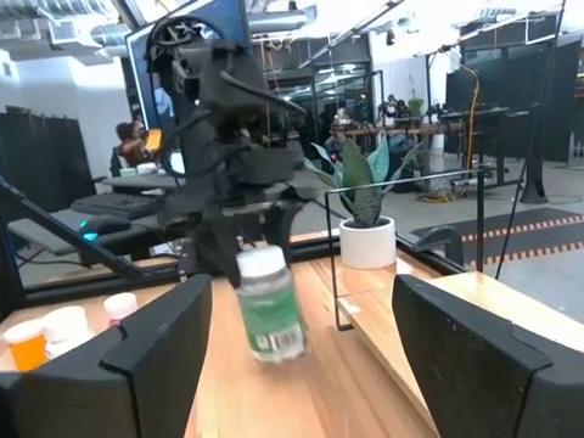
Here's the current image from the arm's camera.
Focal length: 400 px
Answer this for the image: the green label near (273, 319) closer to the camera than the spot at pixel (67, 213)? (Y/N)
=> Y
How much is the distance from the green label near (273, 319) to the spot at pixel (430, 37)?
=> approx. 531.7 cm
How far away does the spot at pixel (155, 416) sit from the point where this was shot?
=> approx. 6.6 cm
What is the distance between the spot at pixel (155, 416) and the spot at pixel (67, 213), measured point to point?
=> approx. 136.1 cm
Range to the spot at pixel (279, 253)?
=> approx. 41.0 cm
